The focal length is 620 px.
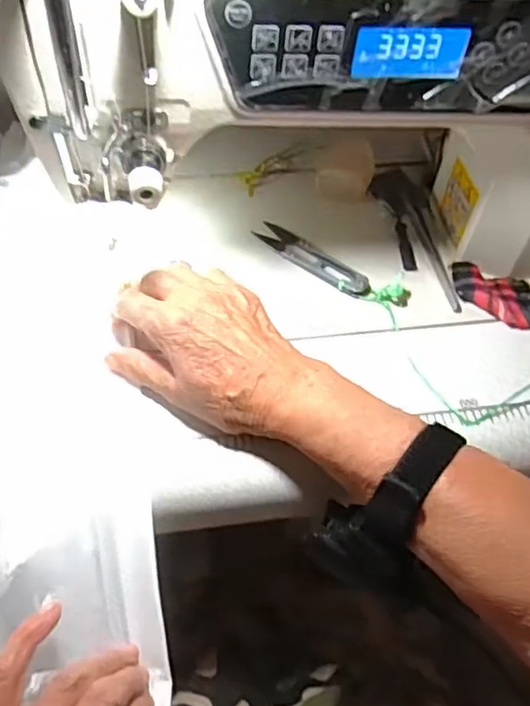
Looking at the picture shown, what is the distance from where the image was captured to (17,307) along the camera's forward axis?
0.384m

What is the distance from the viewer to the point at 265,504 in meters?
0.367

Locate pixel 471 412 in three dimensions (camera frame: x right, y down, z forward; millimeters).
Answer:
(128, 37, 390)

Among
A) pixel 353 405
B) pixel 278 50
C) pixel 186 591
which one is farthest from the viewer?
pixel 186 591

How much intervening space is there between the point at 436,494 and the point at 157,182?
0.211 m

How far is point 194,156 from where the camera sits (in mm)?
505

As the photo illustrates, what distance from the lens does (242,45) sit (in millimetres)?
292

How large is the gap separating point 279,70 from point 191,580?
710 millimetres

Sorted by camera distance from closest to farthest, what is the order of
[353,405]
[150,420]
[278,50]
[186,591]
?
[278,50], [353,405], [150,420], [186,591]

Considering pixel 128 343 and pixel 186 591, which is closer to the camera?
pixel 128 343

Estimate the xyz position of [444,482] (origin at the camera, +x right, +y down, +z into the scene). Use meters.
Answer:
(0.087, 0.063, 0.306)

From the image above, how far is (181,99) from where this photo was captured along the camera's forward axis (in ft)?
1.036

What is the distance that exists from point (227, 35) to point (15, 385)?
0.222m

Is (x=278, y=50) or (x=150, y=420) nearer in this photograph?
(x=278, y=50)

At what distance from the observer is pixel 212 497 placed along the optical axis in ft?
1.183

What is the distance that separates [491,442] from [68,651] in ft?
0.870

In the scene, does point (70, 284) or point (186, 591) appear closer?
point (70, 284)

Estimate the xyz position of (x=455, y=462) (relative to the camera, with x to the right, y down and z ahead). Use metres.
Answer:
(0.095, 0.054, 0.314)

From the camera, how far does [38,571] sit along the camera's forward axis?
325 mm

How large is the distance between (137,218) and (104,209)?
24 millimetres

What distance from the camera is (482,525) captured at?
293 mm

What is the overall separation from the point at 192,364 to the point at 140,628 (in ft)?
0.473

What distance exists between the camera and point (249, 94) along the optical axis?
31.1 cm
